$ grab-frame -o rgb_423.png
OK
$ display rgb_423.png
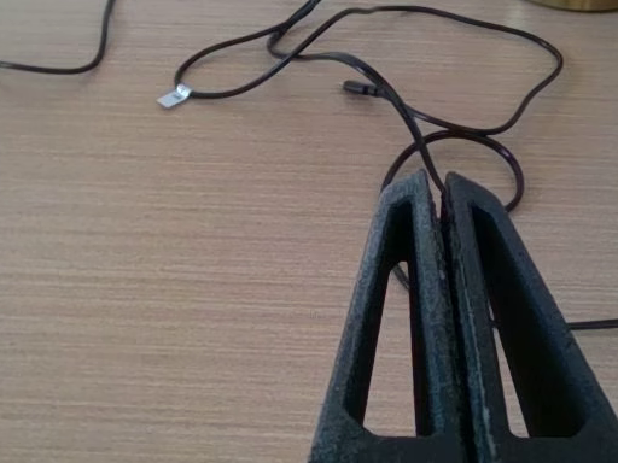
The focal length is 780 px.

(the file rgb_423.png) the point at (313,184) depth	15.5 in.
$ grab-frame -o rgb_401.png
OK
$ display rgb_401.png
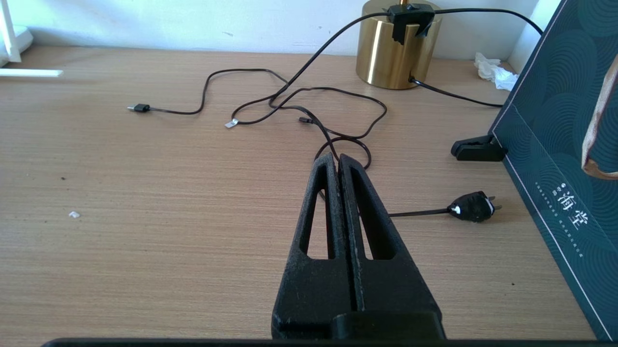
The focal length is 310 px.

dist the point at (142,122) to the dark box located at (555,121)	19.6 in.
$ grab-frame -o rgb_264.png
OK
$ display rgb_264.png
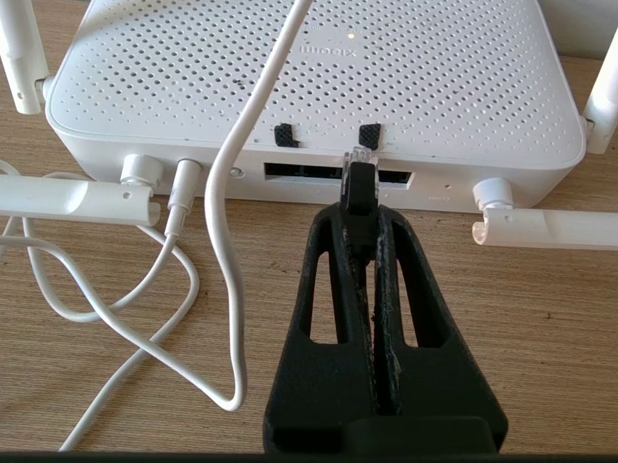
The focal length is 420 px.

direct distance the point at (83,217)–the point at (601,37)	10.6 in.
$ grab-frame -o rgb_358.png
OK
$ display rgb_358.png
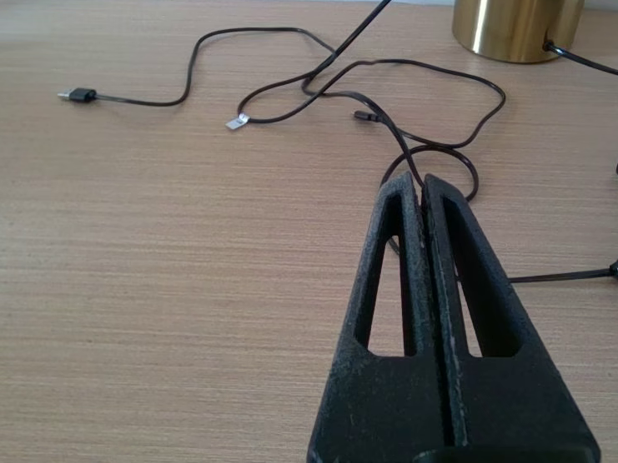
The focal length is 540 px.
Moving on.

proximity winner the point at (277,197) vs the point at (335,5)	The point at (277,197).
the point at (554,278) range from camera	12.8 in.
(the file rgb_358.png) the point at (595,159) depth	15.5 in.
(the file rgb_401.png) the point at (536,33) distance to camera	19.9 in.
